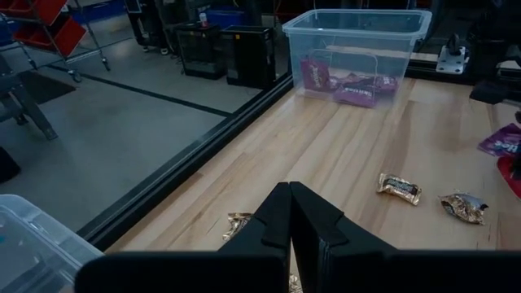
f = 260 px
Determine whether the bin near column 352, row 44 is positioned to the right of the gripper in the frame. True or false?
true
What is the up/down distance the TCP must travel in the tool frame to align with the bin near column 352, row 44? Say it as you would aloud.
seven centimetres up
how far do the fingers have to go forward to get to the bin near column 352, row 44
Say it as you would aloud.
forty centimetres
